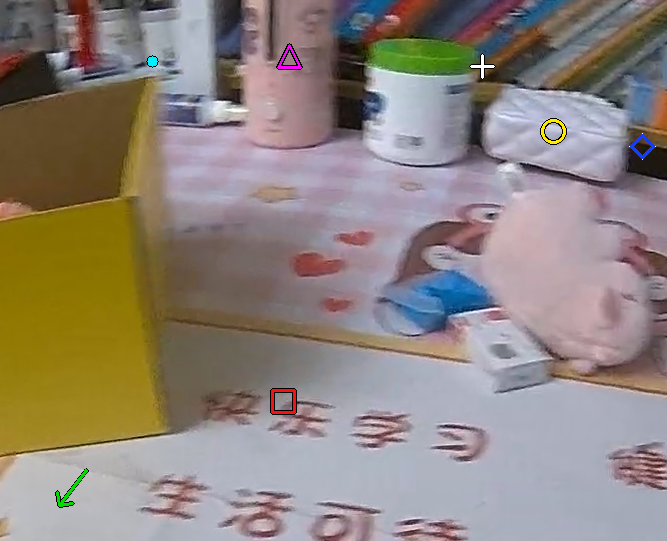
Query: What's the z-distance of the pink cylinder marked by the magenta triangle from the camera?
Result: 647 mm
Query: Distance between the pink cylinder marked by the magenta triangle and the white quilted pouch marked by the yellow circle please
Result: 238 mm
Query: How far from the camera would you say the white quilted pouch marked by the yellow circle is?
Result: 616 mm
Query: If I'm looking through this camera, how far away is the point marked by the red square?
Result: 359 mm
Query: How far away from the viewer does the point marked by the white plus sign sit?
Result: 764 mm
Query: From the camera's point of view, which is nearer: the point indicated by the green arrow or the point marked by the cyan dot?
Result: the point indicated by the green arrow
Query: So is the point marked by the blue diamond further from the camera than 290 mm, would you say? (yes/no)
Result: yes
